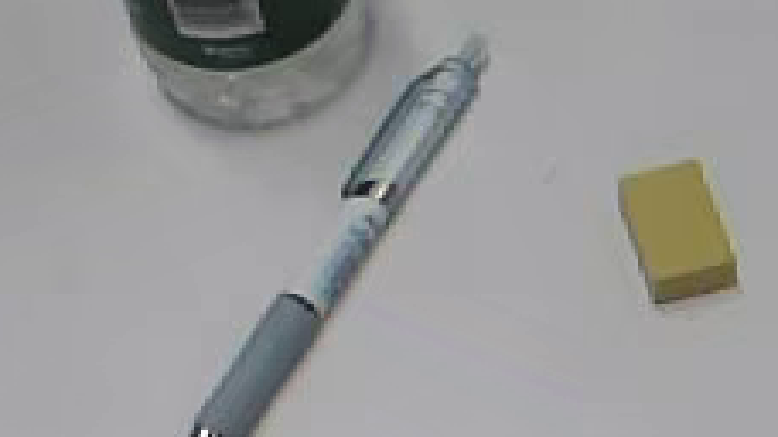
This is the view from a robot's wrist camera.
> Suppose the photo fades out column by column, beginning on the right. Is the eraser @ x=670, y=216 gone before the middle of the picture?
yes
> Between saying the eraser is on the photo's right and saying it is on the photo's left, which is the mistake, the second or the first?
the second
